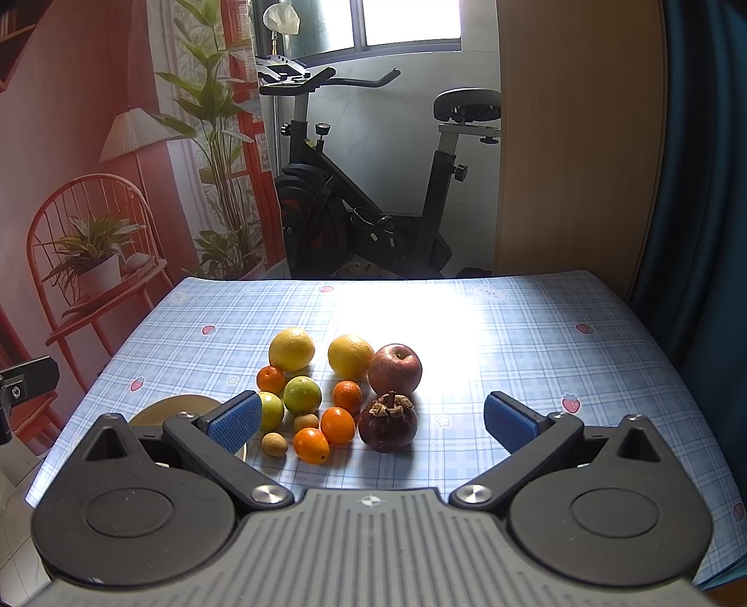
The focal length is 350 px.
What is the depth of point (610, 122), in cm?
43.6
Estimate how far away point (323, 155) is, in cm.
118.9
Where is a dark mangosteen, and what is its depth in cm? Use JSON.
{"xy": [388, 424], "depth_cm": 32.3}
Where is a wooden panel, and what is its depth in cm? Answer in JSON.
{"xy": [579, 140], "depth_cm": 49.0}
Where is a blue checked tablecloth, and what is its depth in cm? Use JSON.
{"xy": [514, 327], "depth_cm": 49.5}
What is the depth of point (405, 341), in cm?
49.9
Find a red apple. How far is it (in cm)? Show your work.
Location: (395, 370)
Endpoints: (368, 368), (422, 371)
Size in the image = √((422 − 368)² + (371 − 368)²) = 54 px
Real size ≈ 6.2 cm
Depth = focal length × real size ÷ size in the image = 350 × 6.2 ÷ 54 = 40.2 cm
